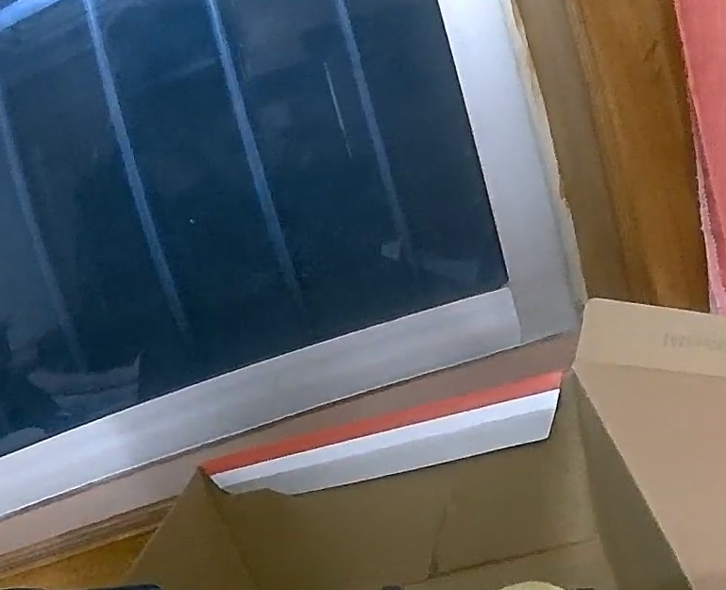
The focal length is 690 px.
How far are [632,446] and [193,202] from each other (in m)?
0.377

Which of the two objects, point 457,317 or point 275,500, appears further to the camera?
point 457,317

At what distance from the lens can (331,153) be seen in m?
0.528

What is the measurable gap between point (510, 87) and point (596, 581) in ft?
1.168

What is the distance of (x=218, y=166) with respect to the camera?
20.79 inches

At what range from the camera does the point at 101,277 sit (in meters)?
0.537

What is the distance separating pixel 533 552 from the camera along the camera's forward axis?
417 mm

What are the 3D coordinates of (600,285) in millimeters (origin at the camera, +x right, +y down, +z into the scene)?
(173, -10, 499)

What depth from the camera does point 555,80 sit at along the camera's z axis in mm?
473

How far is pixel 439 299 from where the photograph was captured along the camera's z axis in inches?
21.45

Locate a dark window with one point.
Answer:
(123, 157)

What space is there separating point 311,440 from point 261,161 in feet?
0.723

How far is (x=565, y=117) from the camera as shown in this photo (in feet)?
1.552

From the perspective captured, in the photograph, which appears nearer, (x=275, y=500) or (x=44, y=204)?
(x=275, y=500)

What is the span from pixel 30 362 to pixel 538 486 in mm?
416

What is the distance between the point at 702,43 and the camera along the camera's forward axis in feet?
1.121

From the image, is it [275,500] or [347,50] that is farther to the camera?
[347,50]

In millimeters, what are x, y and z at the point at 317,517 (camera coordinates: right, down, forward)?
(-31, 138, 429)
